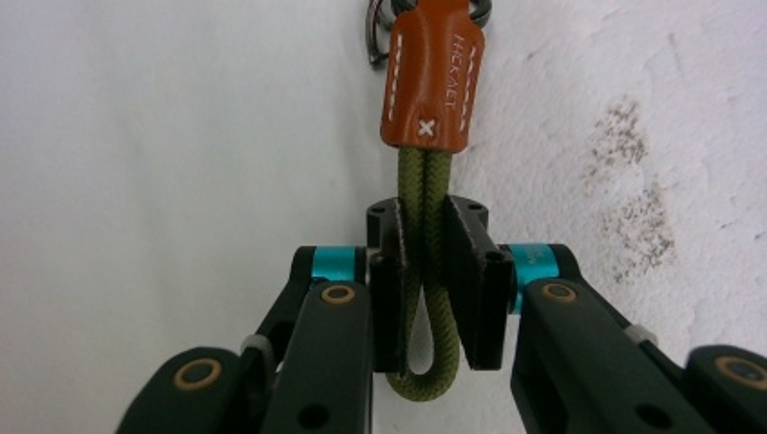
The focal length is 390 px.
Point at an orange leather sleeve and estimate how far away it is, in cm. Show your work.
Position in the image: (438, 40)
Edge pixels: (387, 68), (477, 78)
Apparent size = sqrt((477 - 387)^2 + (78 - 68)^2) = 91 px
Physical size ≈ 2.1 cm
Depth = focal length * physical size / apparent size = 390 * 2.1 / 91 = 9.0 cm
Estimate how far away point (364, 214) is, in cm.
11.9
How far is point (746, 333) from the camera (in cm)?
11.8
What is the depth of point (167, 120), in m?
0.12
